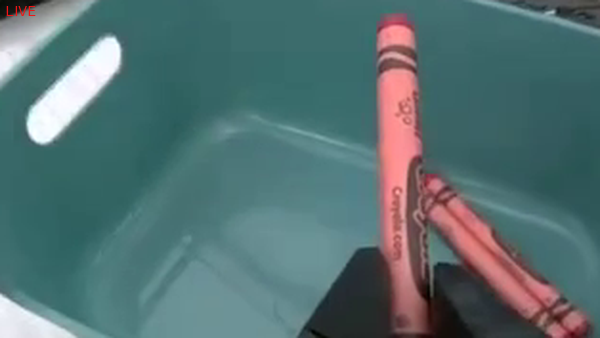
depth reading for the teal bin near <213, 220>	24.4 centimeters
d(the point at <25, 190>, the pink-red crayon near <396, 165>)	13.2 centimeters
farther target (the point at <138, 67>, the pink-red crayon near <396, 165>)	the point at <138, 67>
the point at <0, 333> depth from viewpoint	22.6 centimeters
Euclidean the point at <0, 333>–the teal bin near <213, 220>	8.3 centimeters
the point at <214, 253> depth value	23.5 centimeters
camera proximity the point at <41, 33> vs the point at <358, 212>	the point at <358, 212>
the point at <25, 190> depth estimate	19.4 centimeters
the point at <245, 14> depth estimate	24.0 centimeters
